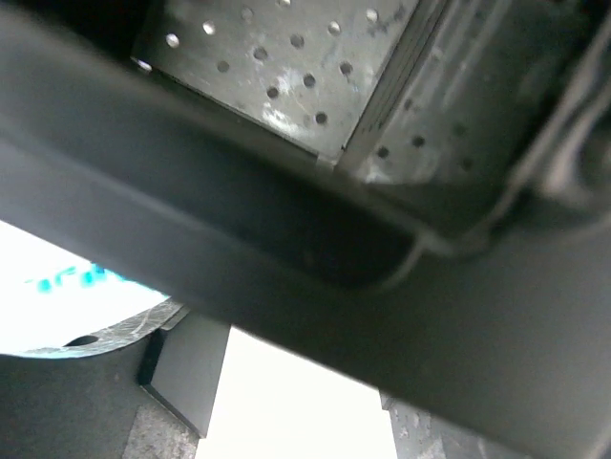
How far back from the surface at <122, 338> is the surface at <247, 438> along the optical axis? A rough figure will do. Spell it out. Ninety-five millimetres
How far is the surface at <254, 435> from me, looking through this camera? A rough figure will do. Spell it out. One hundred seventy-two millimetres
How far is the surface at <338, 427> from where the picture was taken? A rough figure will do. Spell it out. One hundred seventy-one millimetres
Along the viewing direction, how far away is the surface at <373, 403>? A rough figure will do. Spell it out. One hundred sixty-nine millimetres
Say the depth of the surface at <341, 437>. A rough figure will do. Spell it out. One hundred seventy-two millimetres
